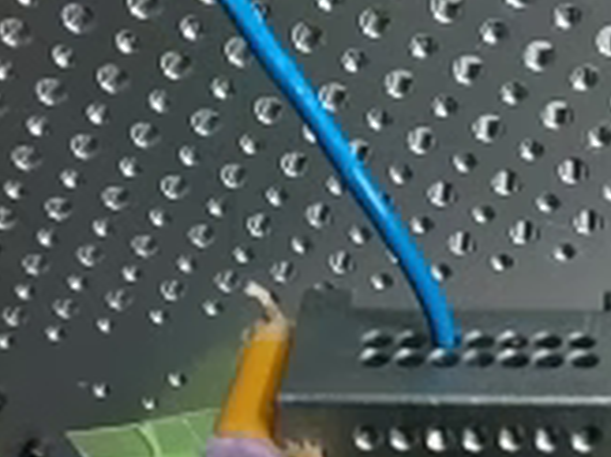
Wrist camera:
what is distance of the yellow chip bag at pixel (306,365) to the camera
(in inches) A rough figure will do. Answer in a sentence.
I'd need a view that shows the yellow chip bag, and this one doesn't.

dist the surface at (500,271) to the surface at (39,301) in inches? A rough figure will do. Answer in a sentence.
They're about 6 inches apart.

Where in the image can you see the connector?
(474,406)

Please report the distance between the lens and the surface at (129,320). (in inches) A rough figure will do. Tell me briefly.
Roughly 16 inches from the viewpoint.

